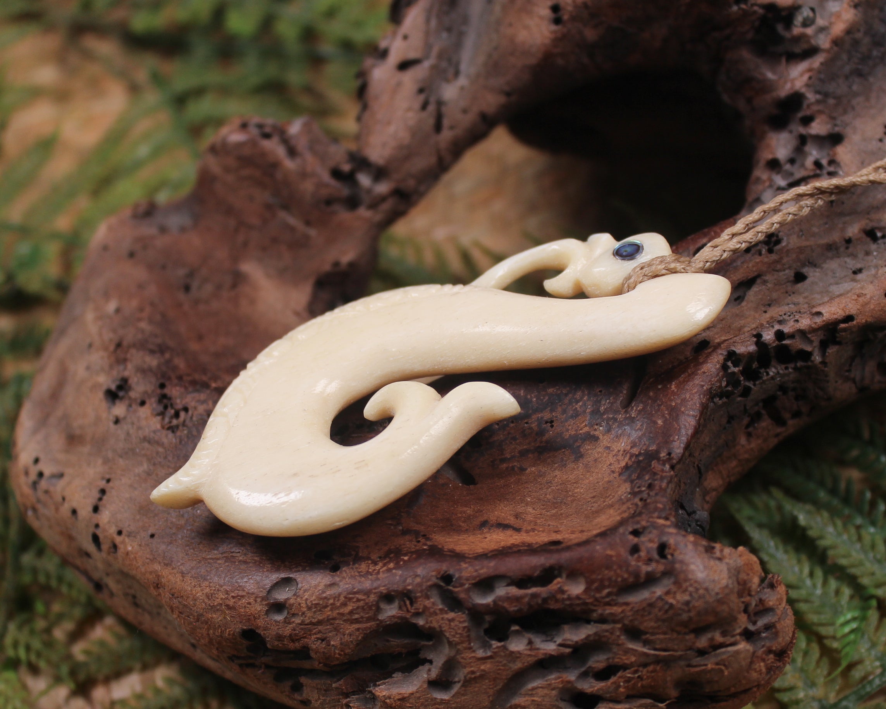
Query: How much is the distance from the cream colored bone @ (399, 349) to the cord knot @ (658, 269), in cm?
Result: 2.9 centimetres
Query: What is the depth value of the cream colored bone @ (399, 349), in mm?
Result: 128 millimetres
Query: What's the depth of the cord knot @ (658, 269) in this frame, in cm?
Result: 12.6 centimetres
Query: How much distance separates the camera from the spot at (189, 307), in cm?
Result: 15.6 centimetres
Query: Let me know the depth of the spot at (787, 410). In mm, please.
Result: 134 millimetres
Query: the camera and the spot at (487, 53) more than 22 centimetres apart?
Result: no
